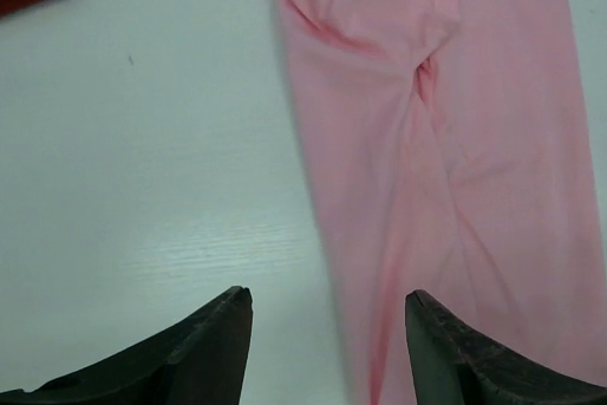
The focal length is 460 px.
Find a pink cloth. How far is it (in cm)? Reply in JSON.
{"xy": [433, 73], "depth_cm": 34.6}
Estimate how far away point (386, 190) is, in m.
0.34
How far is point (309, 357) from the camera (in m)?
0.33
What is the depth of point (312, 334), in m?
0.33
